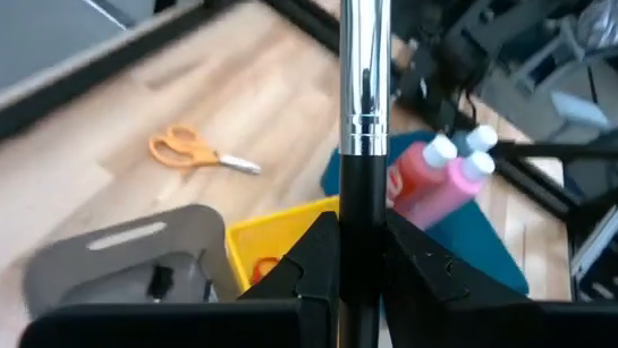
<question>How much distance separates the camera from the dark-handled brush at (362, 94)?</question>
<answer>8.7 cm</answer>
<question>Looking at this photo, what's the depth of the spot at pixel (246, 222)?</question>
<answer>35.0 cm</answer>
<question>Find the depth of the spot at pixel (301, 277).</question>
<answer>6.7 cm</answer>
<question>How much distance separates the camera from the spot at pixel (569, 269)?</question>
<answer>60.9 cm</answer>
<question>what's the real distance the spot at pixel (301, 277) to the dark-handled brush at (362, 94)</question>
<answer>4.5 cm</answer>
